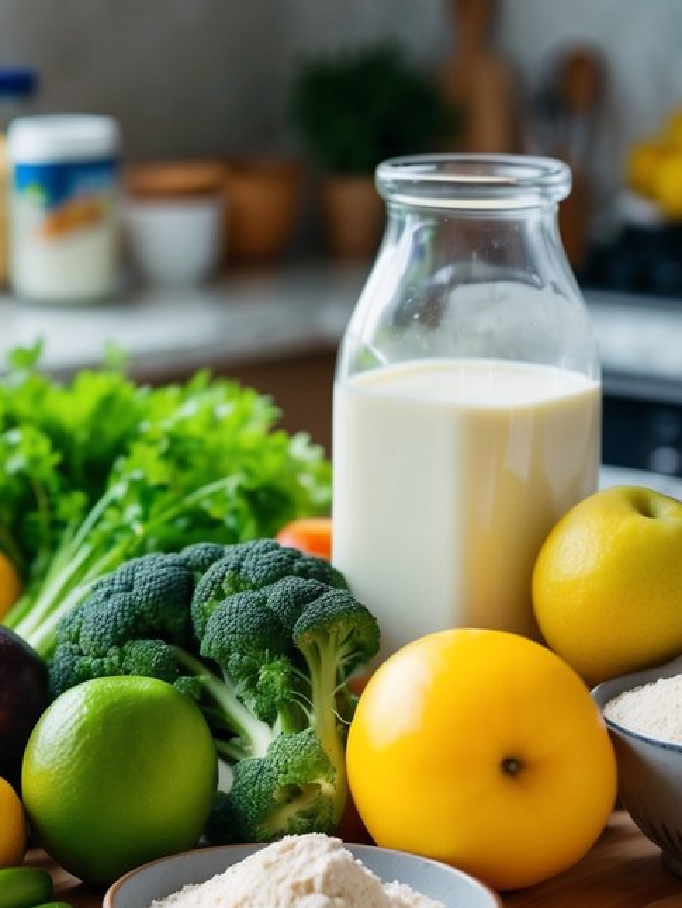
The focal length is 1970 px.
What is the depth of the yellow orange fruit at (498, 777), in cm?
93.9
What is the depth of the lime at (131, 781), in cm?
95.8
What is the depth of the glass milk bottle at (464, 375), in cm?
109.5
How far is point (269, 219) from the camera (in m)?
3.39
